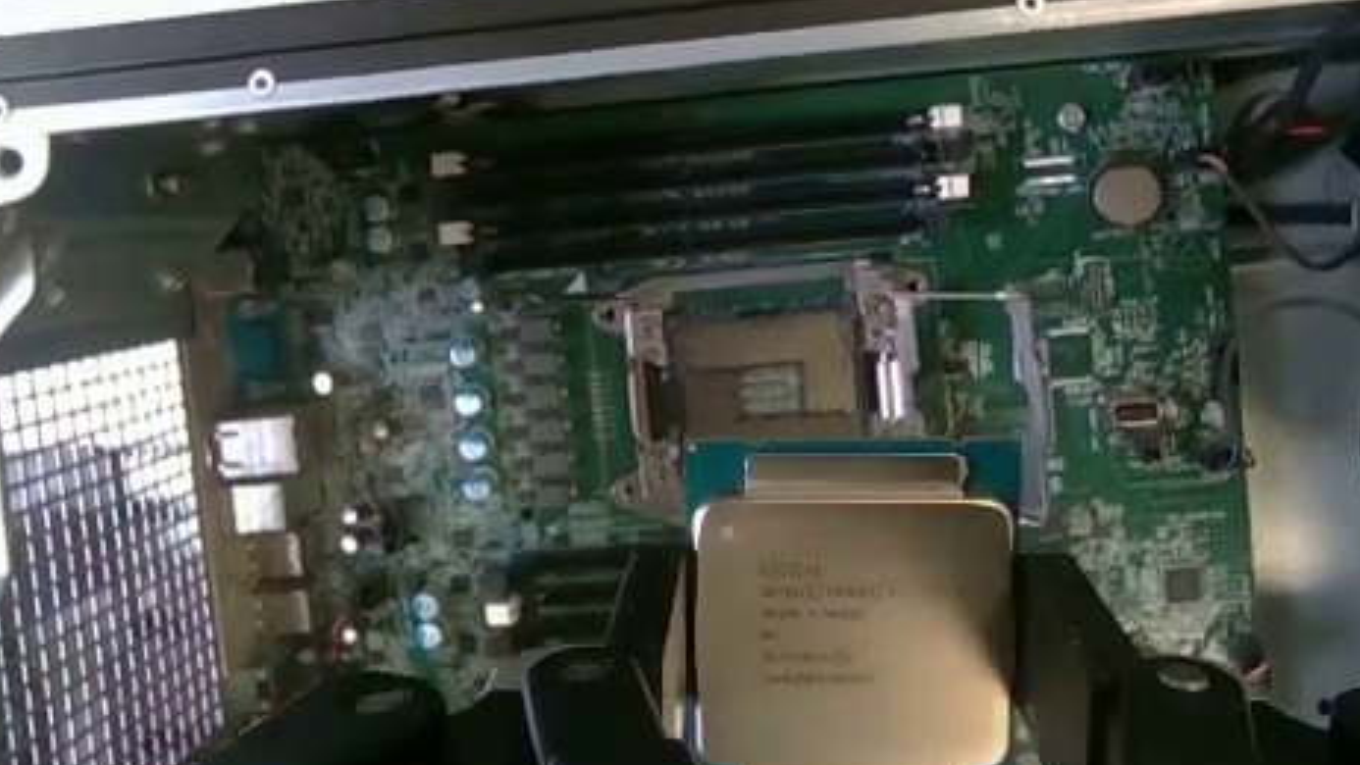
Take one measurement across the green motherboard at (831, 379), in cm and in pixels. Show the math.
Actual size ~ 27.7 cm
Edge pixels: (327, 409), (1220, 356)
Apparent size = sqrt((1220 - 327)**2 + (409 - 356)**2) = 895 px
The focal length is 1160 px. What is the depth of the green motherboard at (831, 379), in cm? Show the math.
Depth = focal length * actual size / apparent size = 1160 * 27.7 / 895 = 35.9 cm
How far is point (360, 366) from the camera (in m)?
0.363
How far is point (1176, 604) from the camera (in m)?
0.355
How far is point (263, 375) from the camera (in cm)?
35.8
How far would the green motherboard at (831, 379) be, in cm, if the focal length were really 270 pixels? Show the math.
Depth = focal length * actual size / apparent size = 270 * 27.7 / 895 = 8.4 cm
